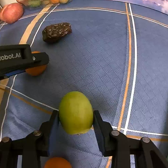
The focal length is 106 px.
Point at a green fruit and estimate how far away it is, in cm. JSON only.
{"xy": [76, 112], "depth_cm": 9.9}
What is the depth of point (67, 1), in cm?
22.4
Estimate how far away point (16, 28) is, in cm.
24.1
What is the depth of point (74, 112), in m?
0.099
